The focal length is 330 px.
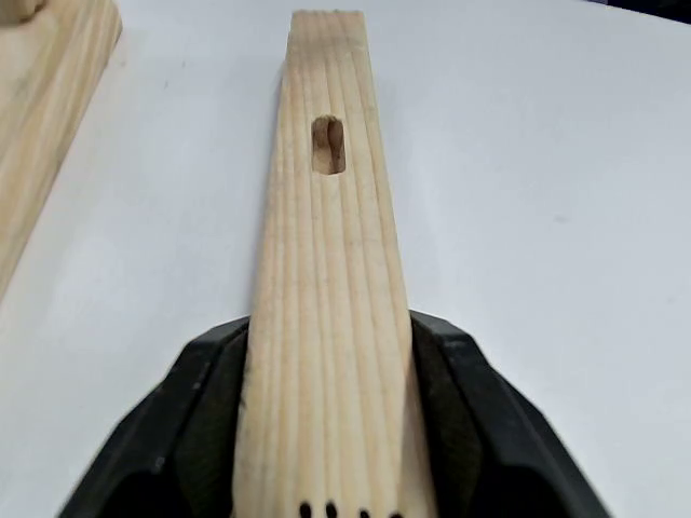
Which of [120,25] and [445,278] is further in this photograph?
[120,25]

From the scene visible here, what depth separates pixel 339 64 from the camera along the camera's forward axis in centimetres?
13.7

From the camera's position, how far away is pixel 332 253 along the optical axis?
92mm

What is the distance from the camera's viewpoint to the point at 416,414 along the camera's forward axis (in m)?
0.07

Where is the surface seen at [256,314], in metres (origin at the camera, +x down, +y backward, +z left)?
(0.008, -0.084, 0.022)

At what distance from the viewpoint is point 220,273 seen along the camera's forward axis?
4.96 inches

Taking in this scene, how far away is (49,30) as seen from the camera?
0.15 m

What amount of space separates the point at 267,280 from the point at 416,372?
45 millimetres

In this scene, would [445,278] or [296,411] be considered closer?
[296,411]

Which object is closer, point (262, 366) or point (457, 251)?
point (262, 366)

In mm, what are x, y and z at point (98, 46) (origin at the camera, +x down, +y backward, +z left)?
(-133, -181, 136)

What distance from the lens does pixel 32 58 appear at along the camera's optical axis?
14.2 cm

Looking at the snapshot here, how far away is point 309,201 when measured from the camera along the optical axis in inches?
3.99

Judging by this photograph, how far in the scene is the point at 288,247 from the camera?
93 mm

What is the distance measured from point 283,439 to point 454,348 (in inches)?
1.60

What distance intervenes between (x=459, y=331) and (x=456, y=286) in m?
0.06

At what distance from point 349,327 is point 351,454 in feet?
0.09

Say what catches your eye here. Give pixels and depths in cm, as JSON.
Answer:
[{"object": "leg", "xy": [329, 216], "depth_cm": 9.8}]
